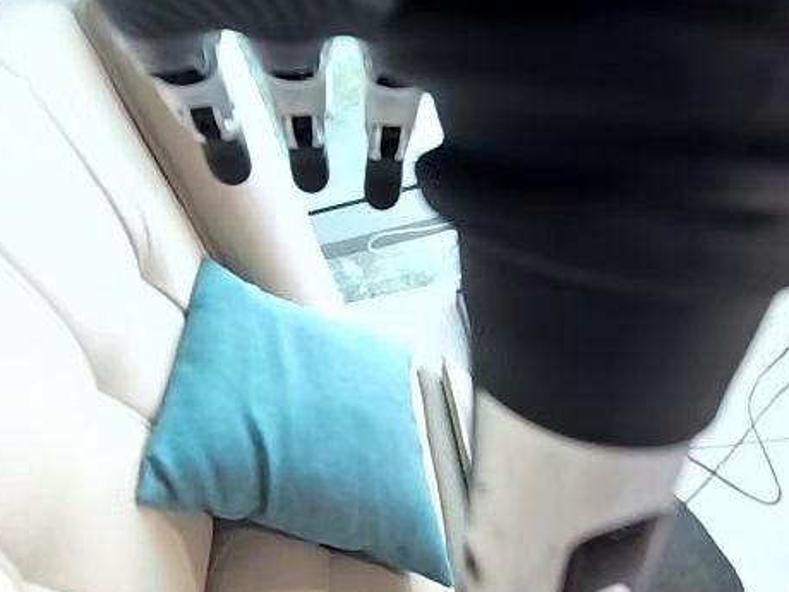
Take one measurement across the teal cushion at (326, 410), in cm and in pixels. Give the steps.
True span ≈ 27.5 cm
Edge pixels: (293, 536), (349, 324)
Apparent span = √((349 - 293)² + (536 - 324)²) = 219 px
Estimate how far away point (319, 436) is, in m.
0.565
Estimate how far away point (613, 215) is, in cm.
5.7
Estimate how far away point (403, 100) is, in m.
0.155
